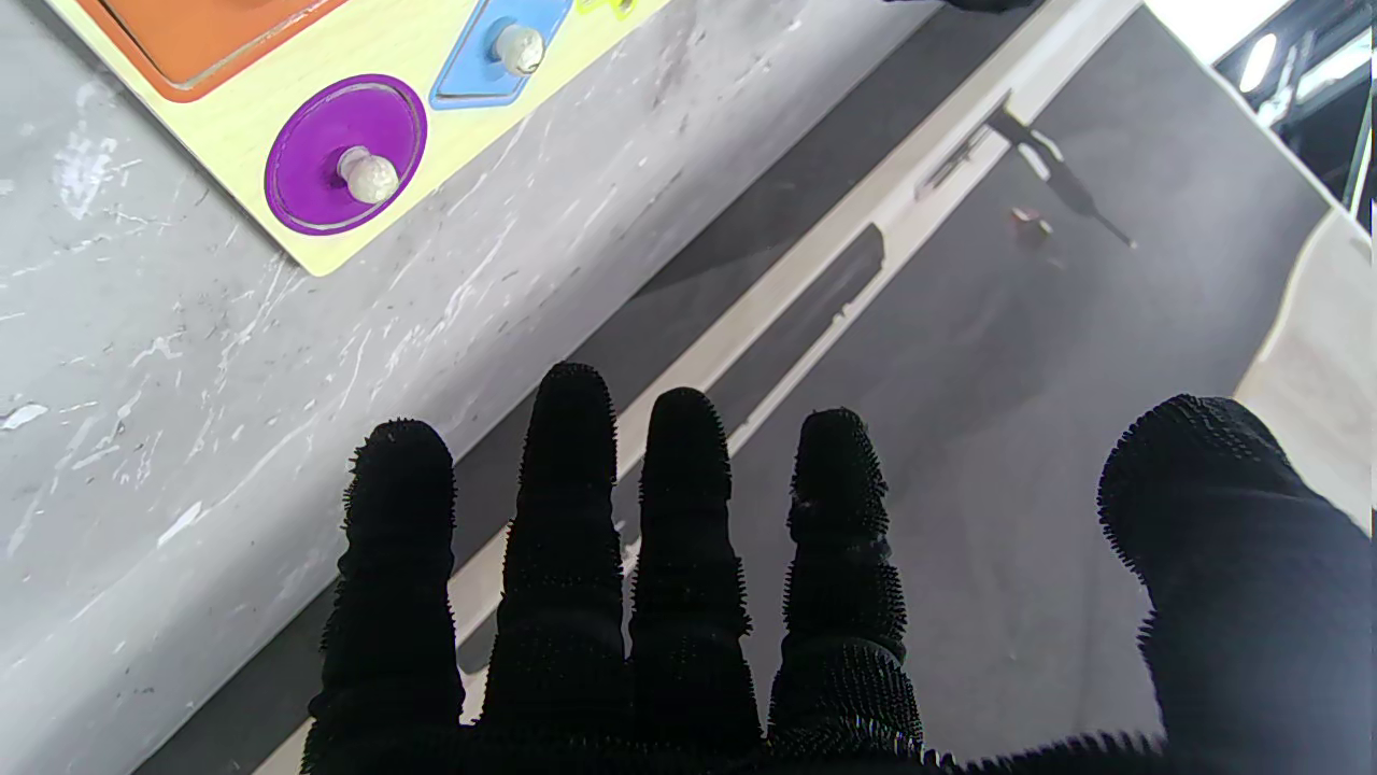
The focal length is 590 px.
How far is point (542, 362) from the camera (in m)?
0.471
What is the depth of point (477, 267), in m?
0.272
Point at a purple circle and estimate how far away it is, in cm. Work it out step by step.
Position in the image: (346, 156)
Edges: (280, 220), (411, 89)
Size in pixels = √((411 - 280)² + (220 - 89)²) = 185 px
Actual size ≈ 4.9 cm
Depth = focal length · actual size / size in pixels = 590 · 4.9 / 185 = 15.6 cm
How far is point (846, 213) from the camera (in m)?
0.640
